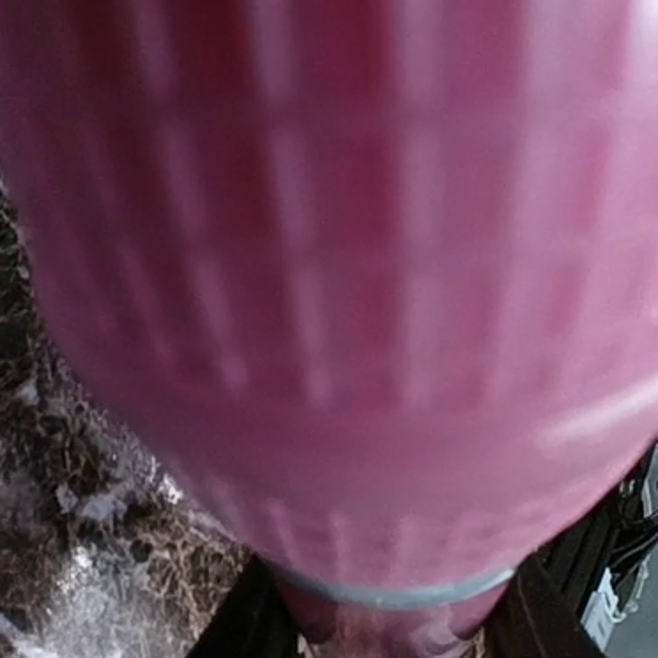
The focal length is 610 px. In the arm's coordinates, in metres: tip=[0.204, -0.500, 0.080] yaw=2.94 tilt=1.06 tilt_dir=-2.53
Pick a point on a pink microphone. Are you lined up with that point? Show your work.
Pink microphone: pixel (398, 124)
Going straight down, the gripper lands at: (181, 520)
Error right in the picture ≈ -0.057 m, after correcting for the viewing angle (in raw pixels, the point is right of the landing spot)
Error up in the picture ≈ 0.043 m
Picture right, in the arm's axes = (cos(yaw), sin(yaw)) = (cos(2.94), sin(2.94)) = (-0.980, 0.200)
Picture up, in the arm's axes = (-sin(yaw), cos(yaw)) = (-0.200, -0.980)
Move = error right · picture right + error up · picture up = -0.057 · (-0.980, 0.200) + 0.043 · (-0.200, -0.980) = (0.047, -0.054) m
Goal = tip + move = (0.204, -0.500) + (0.047, -0.054) = (0.251, -0.554) m
Distance to move = √(0.047² + (-0.054)²) = 0.072 m
Lined up (within 0.02 m)? 0.072 ≥ 0.02, so no
